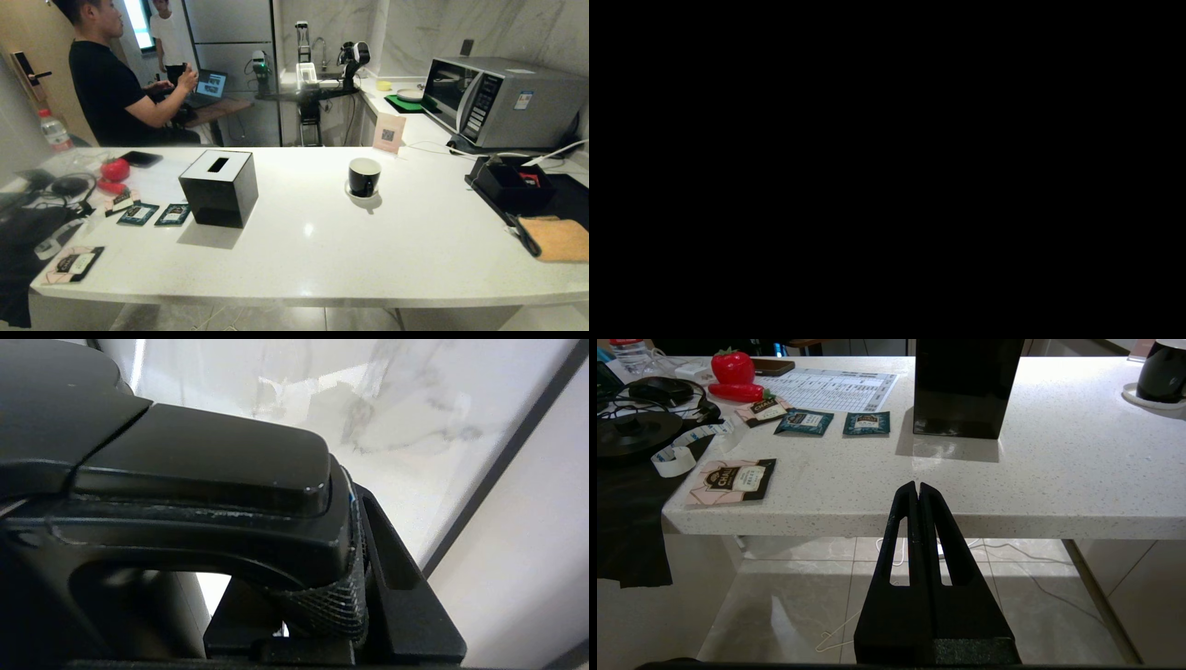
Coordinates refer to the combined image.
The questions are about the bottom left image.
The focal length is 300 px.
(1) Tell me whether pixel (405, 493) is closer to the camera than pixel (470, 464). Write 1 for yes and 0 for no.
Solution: 0
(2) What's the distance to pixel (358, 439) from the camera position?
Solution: about 0.311 m
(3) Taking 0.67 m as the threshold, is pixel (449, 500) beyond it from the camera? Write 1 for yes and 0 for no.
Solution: 0
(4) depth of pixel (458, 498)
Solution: about 0.297 m
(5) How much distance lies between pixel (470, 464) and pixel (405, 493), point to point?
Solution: about 0.070 m
